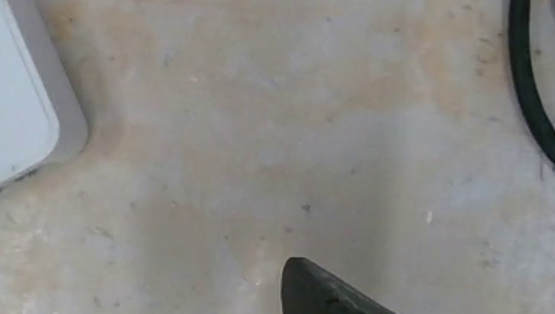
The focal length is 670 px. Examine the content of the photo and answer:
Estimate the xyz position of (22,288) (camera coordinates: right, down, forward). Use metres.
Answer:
(-0.093, 0.048, 0.228)

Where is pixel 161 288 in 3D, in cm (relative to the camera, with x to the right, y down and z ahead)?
(-3.9, 4.5, 22.0)

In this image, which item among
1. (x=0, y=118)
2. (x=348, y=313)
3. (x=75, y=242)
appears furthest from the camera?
(x=75, y=242)

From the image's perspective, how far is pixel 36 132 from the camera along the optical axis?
0.662 feet

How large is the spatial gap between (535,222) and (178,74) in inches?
4.49

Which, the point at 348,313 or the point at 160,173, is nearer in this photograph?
the point at 348,313

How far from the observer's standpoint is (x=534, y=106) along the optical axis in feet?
0.65

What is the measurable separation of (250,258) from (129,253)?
0.04 meters

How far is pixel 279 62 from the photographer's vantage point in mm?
213

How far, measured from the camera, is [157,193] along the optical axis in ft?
0.72

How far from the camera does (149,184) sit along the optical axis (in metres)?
0.22

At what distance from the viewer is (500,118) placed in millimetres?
205

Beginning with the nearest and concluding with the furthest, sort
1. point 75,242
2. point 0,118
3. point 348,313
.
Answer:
point 348,313 → point 0,118 → point 75,242

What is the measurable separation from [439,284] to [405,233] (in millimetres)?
17

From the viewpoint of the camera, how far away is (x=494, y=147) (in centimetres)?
20.5

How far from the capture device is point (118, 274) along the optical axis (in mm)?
222

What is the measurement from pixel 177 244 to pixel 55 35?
0.09m

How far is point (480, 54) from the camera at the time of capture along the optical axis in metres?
0.20

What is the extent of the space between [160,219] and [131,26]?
66 millimetres

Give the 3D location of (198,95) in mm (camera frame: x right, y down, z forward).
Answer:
(-26, -20, 217)

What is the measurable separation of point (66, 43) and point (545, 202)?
157mm

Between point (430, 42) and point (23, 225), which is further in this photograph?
point (23, 225)
